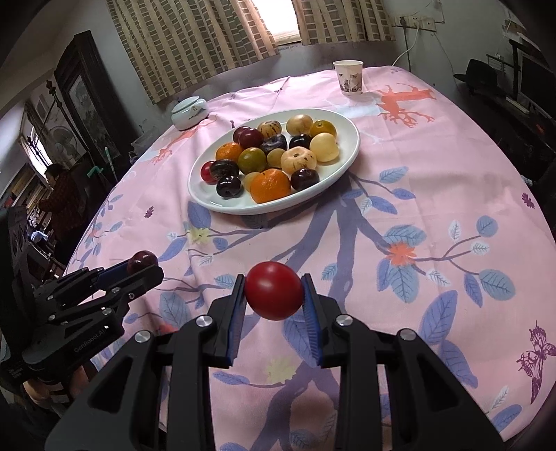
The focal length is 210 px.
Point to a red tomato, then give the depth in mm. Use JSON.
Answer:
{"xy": [274, 290], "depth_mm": 102}

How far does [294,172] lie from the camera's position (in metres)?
0.23

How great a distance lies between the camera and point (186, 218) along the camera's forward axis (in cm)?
27.9

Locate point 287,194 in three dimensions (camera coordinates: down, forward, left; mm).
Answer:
(-35, 227, -13)

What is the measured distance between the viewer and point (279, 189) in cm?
22.1

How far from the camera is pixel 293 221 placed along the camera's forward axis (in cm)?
23.1

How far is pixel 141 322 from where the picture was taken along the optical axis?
19.1 centimetres

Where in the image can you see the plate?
(349, 153)

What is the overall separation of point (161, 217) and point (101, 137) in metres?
1.73

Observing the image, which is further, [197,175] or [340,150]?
[197,175]

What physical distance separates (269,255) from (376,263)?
10.2 cm

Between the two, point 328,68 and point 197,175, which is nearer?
point 197,175

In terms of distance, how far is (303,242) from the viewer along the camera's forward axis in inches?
8.29

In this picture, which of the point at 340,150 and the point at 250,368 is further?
the point at 340,150

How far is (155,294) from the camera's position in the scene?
217 millimetres

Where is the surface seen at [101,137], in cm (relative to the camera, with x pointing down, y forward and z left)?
(-75.3, 122.9, 146.0)

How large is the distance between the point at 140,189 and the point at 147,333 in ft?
1.56

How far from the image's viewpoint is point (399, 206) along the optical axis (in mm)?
196

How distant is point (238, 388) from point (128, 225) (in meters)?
0.37
